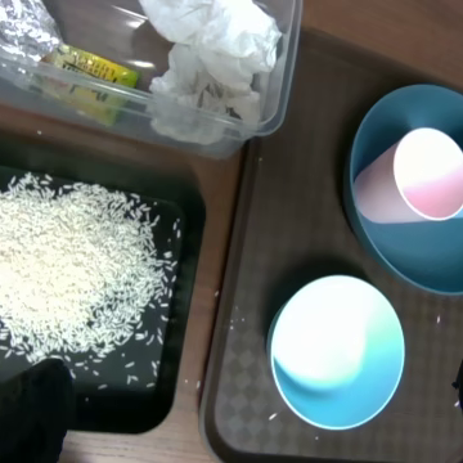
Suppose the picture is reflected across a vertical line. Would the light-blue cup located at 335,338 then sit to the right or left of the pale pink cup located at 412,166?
right
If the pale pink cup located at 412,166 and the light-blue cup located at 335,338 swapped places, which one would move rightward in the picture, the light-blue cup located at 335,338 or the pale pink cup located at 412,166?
the light-blue cup
